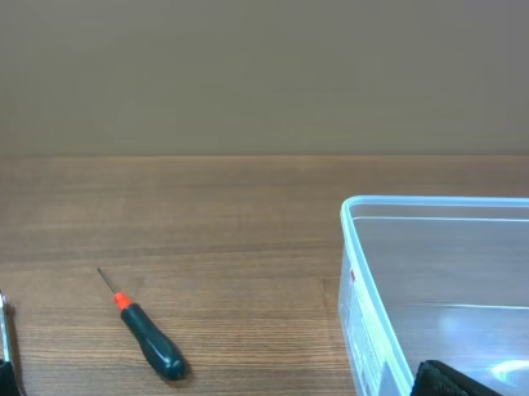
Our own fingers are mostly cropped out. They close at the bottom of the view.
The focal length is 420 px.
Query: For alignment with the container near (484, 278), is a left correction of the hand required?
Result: No
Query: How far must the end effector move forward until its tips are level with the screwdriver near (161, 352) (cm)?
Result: 16
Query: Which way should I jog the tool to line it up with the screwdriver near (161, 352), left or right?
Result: left
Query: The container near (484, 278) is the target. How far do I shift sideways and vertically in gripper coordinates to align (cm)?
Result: right by 21, down by 11
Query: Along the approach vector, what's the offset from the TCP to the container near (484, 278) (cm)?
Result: 21
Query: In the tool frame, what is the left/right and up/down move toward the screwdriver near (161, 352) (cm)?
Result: left by 4, down by 13
